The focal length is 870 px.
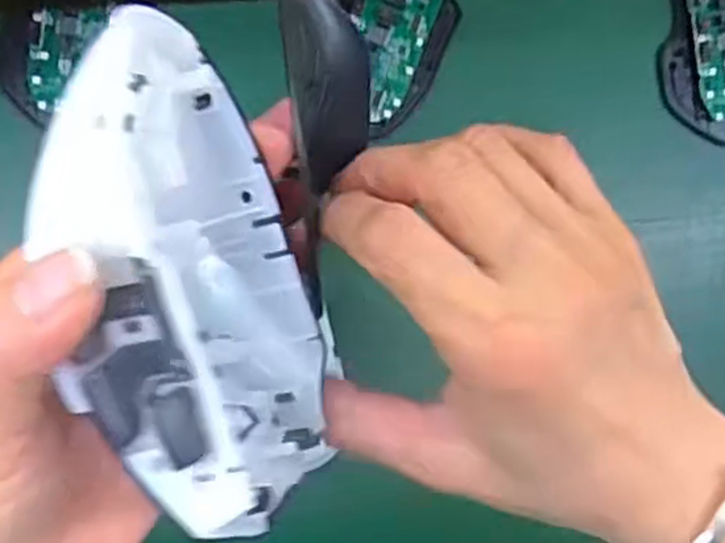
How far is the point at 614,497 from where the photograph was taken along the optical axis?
0.231 metres

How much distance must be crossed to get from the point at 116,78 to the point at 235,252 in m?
0.061

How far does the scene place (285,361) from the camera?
9.03 inches

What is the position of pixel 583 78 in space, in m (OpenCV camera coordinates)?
(0.130, -0.113, 0.510)

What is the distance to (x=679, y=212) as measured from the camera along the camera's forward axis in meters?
0.513

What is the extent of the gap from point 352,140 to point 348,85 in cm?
1.6

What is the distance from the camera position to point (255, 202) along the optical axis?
0.225m

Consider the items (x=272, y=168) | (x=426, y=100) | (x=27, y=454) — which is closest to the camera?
(x=27, y=454)

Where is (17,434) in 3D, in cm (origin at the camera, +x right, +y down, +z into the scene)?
(-7.3, 3.5, 18.4)

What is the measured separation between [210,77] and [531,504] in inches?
5.42

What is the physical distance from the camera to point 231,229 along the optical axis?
0.226 m

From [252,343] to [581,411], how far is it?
8.7 cm

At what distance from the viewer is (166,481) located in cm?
18.2

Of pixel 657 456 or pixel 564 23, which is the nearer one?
pixel 657 456

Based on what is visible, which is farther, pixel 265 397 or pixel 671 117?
pixel 671 117

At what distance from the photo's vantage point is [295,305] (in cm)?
23.3

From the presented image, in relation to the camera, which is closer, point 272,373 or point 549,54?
point 272,373

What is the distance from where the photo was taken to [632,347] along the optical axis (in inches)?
9.08

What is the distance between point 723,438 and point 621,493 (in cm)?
4.0

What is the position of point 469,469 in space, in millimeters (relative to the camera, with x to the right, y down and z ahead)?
(29, 54, 233)

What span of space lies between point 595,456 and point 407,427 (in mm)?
50

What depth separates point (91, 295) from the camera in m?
0.168

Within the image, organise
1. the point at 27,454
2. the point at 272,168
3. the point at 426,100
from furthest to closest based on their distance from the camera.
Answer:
the point at 426,100, the point at 272,168, the point at 27,454
